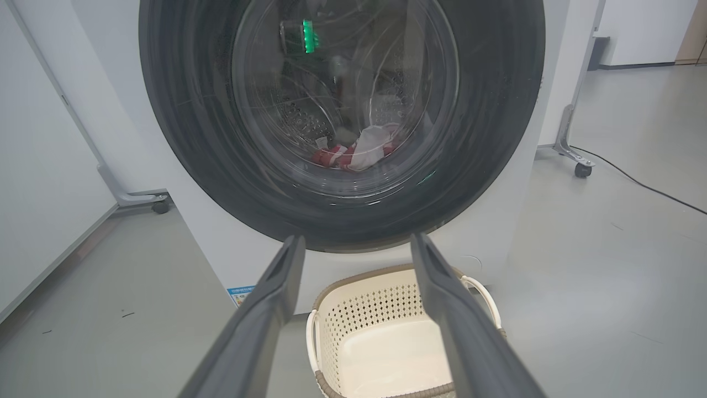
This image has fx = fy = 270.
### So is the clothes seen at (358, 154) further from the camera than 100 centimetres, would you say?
No.

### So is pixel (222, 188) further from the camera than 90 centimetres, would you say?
No.

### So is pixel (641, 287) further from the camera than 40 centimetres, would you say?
Yes.

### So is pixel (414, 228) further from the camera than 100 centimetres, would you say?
No.

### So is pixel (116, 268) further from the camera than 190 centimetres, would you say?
No.

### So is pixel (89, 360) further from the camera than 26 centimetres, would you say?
Yes.

